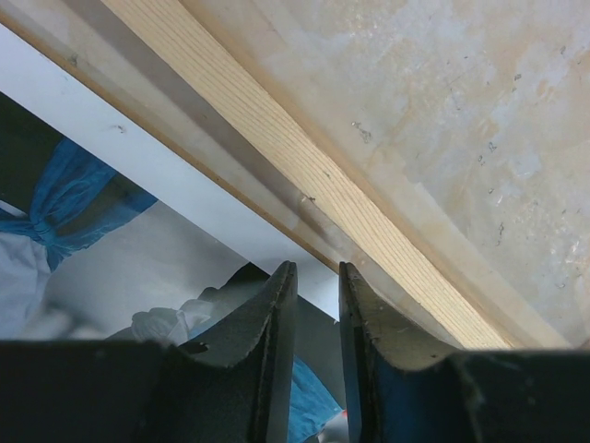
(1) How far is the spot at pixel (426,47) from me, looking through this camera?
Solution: ~5.7 inches.
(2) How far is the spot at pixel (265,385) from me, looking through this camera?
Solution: ~2.8 inches.
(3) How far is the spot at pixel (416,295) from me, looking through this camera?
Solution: ~6.0 inches.
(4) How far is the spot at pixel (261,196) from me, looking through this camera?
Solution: ~5.8 inches.
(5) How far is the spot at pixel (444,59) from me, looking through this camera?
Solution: ~5.8 inches.
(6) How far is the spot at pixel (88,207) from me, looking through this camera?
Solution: ~5.3 inches.
